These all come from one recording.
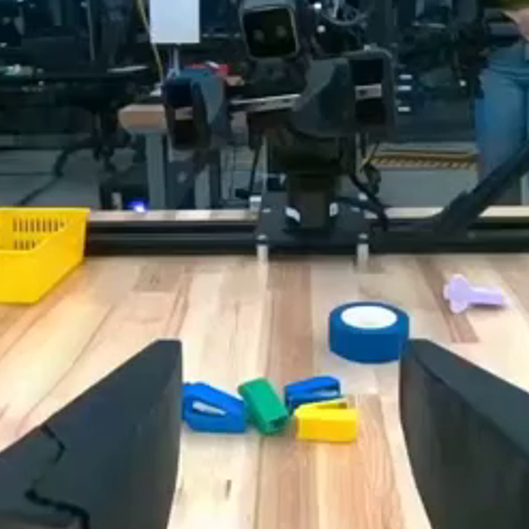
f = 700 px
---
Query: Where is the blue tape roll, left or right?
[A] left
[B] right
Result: [B] right
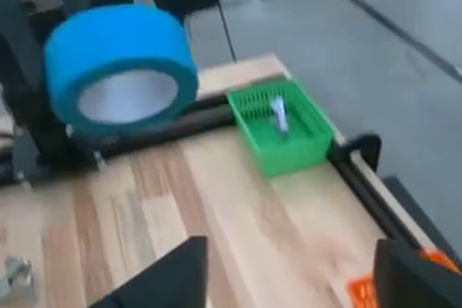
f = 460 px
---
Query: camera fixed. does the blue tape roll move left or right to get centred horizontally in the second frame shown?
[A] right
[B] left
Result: [A] right
